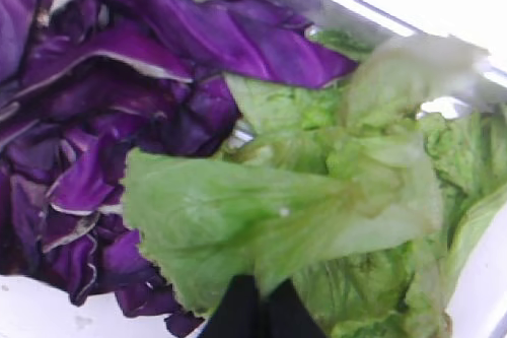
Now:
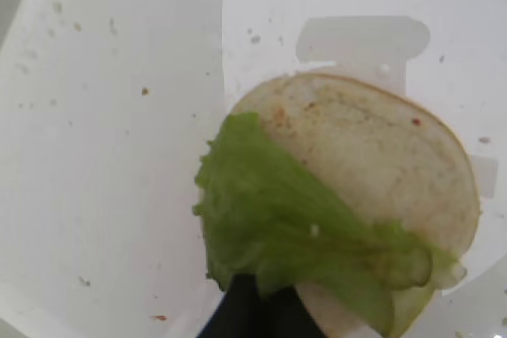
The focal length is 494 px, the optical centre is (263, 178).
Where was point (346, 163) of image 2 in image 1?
out of view
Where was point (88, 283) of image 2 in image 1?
out of view
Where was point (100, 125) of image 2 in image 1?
out of view
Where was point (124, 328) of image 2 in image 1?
out of view
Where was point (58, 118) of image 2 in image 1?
out of view
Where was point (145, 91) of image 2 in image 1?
out of view
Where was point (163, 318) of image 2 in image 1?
out of view
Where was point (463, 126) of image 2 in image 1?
out of view
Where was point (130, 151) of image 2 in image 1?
out of view
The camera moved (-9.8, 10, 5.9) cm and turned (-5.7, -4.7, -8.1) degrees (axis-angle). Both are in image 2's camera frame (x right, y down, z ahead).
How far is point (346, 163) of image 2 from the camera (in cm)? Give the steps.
Match in image 1: out of view, so can't triangulate
Estimated depth: about 15.4 cm
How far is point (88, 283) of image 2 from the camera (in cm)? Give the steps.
Match in image 1: out of view, so can't triangulate
Estimated depth: about 19.9 cm
